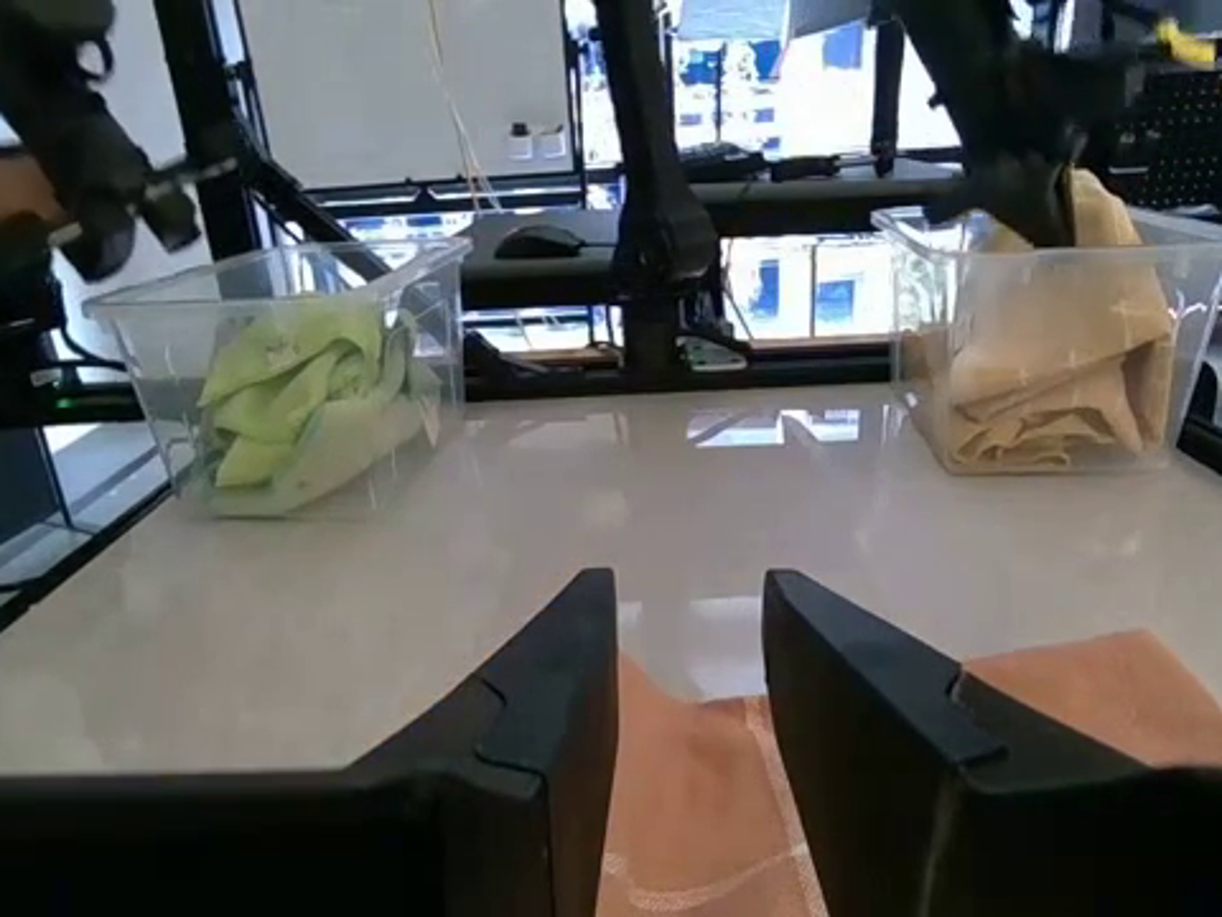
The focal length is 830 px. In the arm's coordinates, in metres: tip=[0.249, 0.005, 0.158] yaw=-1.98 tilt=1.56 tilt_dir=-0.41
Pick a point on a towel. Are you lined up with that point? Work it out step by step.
Towel: at (703, 836)
Going straight down, the gripper lands: below the picture
Offset right in the picture ≈ 0.010 m
Offset up in the picture ≈ 0.120 m
Picture right, in the arm's axes = (cos(yaw), sin(yaw)) = (cos(-1.98), sin(-1.98)) = (-0.398, -0.917)
Picture up, in the arm's axes = (-sin(yaw), cos(yaw)) = (0.917, -0.398)
Move = offset right × picture right + offset up × picture up = 0.010 × (-0.398, -0.917) + 0.120 × (0.917, -0.398) = (0.106, -0.057) m
Goal = tip + move = (0.249, 0.005) + (0.106, -0.057) = (0.355, -0.052) m
Length of the move = √(0.106² + (-0.057)²) = 0.120 m
Lined up (within 0.02 m)? 0.120 ≥ 0.02, so no
